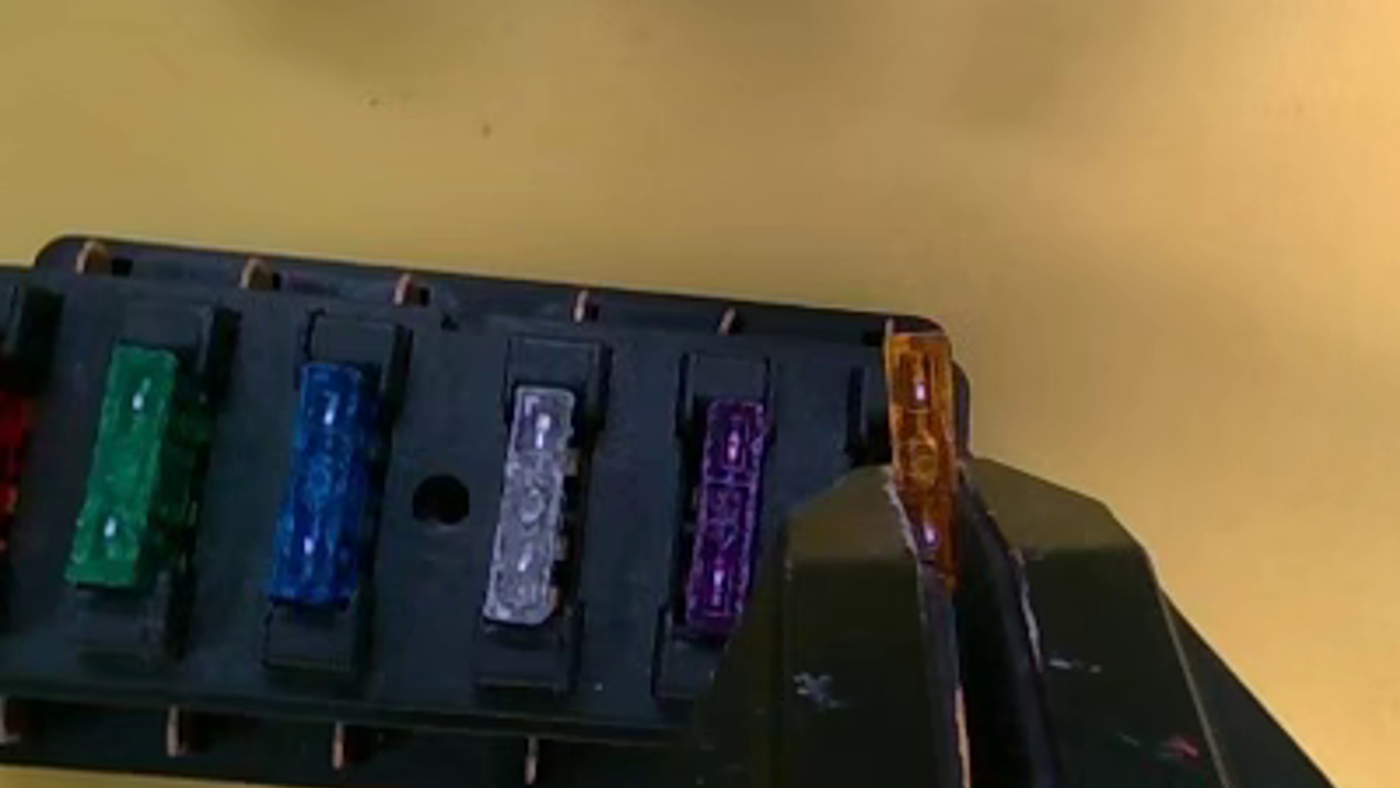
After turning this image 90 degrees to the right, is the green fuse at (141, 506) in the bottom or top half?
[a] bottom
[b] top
b

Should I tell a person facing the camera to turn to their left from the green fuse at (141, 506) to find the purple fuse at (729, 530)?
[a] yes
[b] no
a

